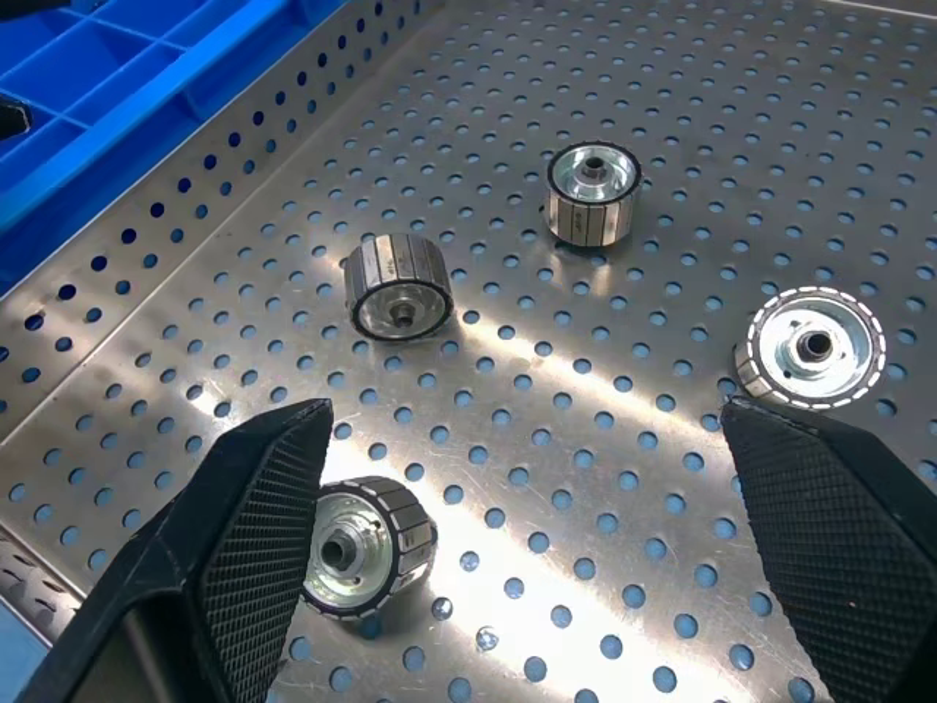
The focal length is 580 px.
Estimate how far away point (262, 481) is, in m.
0.073
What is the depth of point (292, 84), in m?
0.275
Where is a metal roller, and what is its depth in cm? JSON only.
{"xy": [593, 176], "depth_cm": 22.6}
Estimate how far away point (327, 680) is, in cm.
17.1
